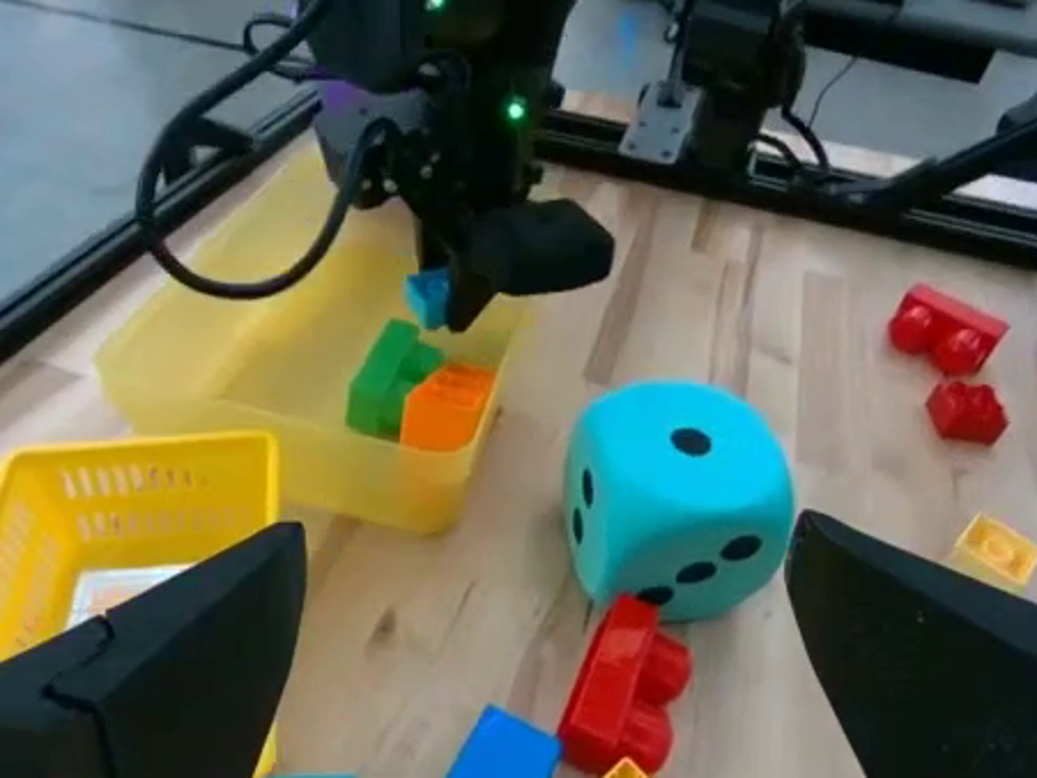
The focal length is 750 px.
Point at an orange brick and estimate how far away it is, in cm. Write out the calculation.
Location: (440, 413)
Endpoints: (408, 398), (480, 416)
Apparent size = sqrt((480 - 408)^2 + (416 - 398)^2) = 74 px
Actual size ≈ 3.4 cm
Distance from the camera = focal length * actual size / apparent size = 750 * 3.4 / 74 = 34.5 cm
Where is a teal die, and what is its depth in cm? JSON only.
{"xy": [681, 500], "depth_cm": 28.7}
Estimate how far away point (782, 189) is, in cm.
63.3
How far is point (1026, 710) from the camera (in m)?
0.065
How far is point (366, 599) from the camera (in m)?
0.339
